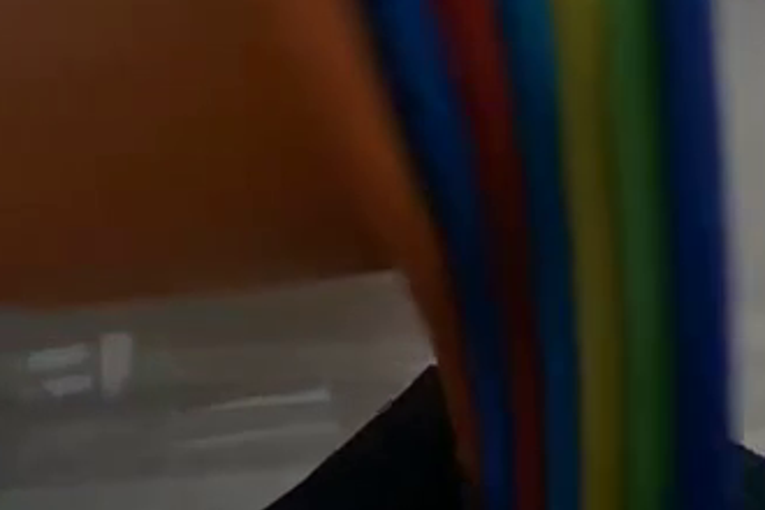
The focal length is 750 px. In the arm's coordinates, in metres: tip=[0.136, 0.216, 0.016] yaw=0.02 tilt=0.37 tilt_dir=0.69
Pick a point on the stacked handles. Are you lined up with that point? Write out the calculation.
Stacked handles: at (583, 321)
Going straight down, the gripper lands at: (475, 362)
Error right in the image ≈ -0.007 m, ignoring height (the point only appears right of the landing spot because of the viewpoint)
Error up in the image ≈ 0.019 m
Image right, in the arm's axes = (cos(yaw), sin(yaw)) = (cos(0.02), sin(0.02)) = (1.000, 0.020)
Image up, in the arm's axes = (-sin(yaw), cos(yaw)) = (-0.020, 1.000)
Move = error right × image right + error up × image up = -0.007 × (1.000, 0.020) + 0.019 × (-0.020, 1.000) = (-0.007, 0.019) m
Goal = tip + move = (0.136, 0.216) + (-0.007, 0.019) = (0.129, 0.235) m
Length of the move = √((-0.007)² + 0.019²) = 0.02025 m
Lined up (within 0.02 m)? 0.02025 ≥ 0.02, so no
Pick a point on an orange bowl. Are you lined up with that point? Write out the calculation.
Orange bowl: at (28, 66)
Going straight down, the gripper lands at: (475, 362)
Error right in the image ≈ -0.069 m
Error up in the image ≈ 0.050 m
Image right, in the arm's axes = (cos(yaw), sin(yaw)) = (cos(0.02), sin(0.02)) = (1.000, 0.020)
Image up, in the arm's axes = (-sin(yaw), cos(yaw)) = (-0.020, 1.000)
Move = error right × image right + error up × image up = -0.069 × (1.000, 0.020) + 0.050 × (-0.020, 1.000) = (-0.070, 0.049) m
Goal = tip + move = (0.136, 0.216) + (-0.070, 0.049) = (0.066, 0.265) m
Length of the move = √((-0.070)² + 0.049²) = 0.085 m
Lined up (within 0.02 m)? 0.085 ≥ 0.02, so no
